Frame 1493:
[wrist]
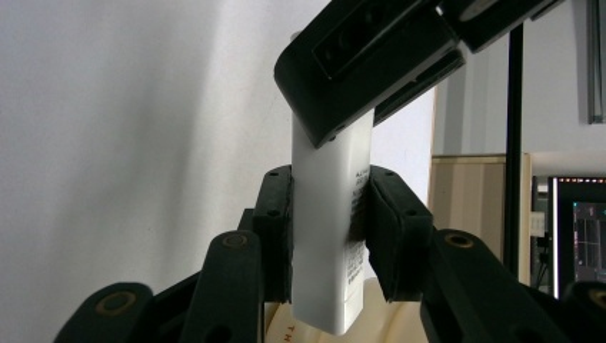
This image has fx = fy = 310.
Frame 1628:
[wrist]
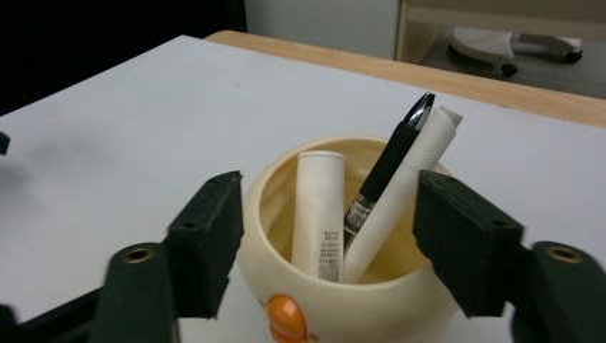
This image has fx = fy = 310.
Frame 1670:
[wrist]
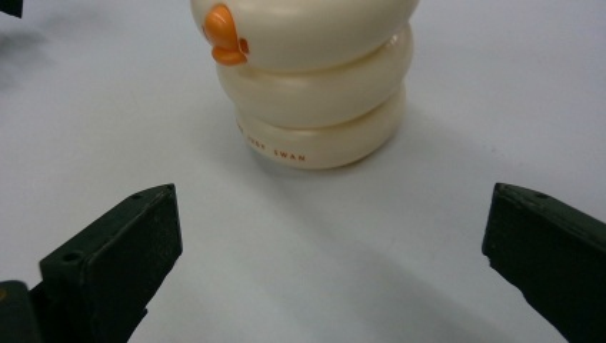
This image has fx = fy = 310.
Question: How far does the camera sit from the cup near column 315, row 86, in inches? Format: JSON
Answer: {"result_in": 5.2}

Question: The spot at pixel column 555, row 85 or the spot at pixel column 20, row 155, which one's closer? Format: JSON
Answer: {"result": "spot at pixel column 555, row 85"}

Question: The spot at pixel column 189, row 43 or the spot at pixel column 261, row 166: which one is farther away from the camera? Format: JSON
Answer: {"result": "spot at pixel column 189, row 43"}

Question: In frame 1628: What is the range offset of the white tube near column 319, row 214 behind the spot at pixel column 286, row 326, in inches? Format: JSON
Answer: {"result_in": 1.3}

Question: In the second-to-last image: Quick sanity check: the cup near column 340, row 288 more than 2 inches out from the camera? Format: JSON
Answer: {"result": true}

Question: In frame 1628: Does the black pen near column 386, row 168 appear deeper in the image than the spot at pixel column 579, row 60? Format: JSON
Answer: {"result": false}

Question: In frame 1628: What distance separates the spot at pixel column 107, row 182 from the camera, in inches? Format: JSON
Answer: {"result_in": 11.9}

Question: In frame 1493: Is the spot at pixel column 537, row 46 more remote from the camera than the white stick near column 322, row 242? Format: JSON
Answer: {"result": true}

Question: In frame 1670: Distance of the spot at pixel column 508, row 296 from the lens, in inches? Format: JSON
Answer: {"result_in": 5.0}

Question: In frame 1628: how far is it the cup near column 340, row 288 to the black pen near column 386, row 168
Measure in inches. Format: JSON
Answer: {"result_in": 2.4}

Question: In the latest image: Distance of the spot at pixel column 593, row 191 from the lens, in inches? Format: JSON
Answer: {"result_in": 5.9}

